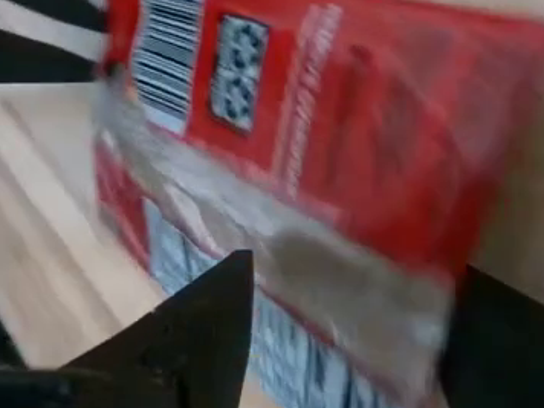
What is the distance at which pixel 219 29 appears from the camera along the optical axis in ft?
0.37

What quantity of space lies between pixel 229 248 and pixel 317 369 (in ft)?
0.12

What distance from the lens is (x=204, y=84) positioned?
0.12 m

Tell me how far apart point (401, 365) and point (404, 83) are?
0.06 metres

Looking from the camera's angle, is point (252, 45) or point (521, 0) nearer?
point (521, 0)

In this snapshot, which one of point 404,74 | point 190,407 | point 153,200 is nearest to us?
point 190,407

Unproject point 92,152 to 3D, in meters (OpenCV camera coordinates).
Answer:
(-0.069, -0.020, 0.190)

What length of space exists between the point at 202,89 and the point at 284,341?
2.58 inches

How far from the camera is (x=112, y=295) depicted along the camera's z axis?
21.8cm

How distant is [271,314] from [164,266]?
5.0 centimetres

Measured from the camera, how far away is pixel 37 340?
321 mm

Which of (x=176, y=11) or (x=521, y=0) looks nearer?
(x=521, y=0)

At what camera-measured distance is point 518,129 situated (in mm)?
77

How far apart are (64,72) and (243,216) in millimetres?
96

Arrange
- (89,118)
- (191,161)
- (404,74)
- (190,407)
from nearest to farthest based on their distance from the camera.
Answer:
(190,407), (404,74), (191,161), (89,118)

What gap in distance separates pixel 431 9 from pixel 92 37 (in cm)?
13.6

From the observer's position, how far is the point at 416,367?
9.6 cm

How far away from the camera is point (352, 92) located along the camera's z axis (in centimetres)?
9.0

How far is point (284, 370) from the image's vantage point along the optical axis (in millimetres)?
126

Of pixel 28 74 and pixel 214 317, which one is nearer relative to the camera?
pixel 214 317

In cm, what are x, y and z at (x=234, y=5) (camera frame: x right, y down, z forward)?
(-0.8, -4.4, 10.9)

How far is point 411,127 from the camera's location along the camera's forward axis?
0.08m

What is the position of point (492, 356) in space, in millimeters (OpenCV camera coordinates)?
(33, 23, 74)
